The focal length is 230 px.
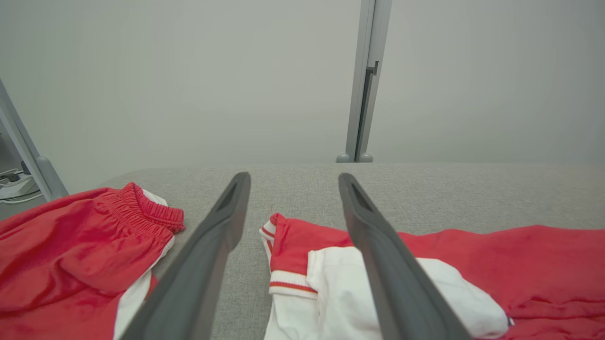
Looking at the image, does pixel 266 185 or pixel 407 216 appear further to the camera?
pixel 266 185

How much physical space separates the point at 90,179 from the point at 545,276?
106.8 cm

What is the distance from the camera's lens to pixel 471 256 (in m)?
0.199

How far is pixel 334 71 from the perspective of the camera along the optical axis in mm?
581

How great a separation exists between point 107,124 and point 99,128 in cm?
3.1

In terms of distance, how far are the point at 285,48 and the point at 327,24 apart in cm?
11.3

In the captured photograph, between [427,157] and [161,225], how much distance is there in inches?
28.13

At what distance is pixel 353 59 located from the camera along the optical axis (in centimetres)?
56.9

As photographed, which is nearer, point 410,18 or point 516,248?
point 516,248

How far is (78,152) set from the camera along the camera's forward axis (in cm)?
69.5

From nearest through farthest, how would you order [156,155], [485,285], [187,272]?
1. [187,272]
2. [485,285]
3. [156,155]

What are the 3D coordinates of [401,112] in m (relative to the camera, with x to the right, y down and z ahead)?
(0.274, -0.142, 0.637)

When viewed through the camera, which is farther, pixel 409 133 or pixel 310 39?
pixel 409 133

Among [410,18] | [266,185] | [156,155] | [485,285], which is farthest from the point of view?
[156,155]

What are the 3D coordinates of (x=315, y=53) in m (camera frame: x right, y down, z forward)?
(0.033, -0.269, 0.561)

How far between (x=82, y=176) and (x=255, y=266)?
2.823 ft

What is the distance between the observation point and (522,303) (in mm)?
163

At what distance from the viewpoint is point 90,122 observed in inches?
25.44

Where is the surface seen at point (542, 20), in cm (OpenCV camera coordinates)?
(57.5, -34.3, 51.2)

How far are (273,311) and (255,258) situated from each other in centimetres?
5.9

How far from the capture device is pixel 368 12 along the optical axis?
521mm

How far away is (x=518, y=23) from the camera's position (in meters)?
0.520

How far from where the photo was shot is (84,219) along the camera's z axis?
218 millimetres
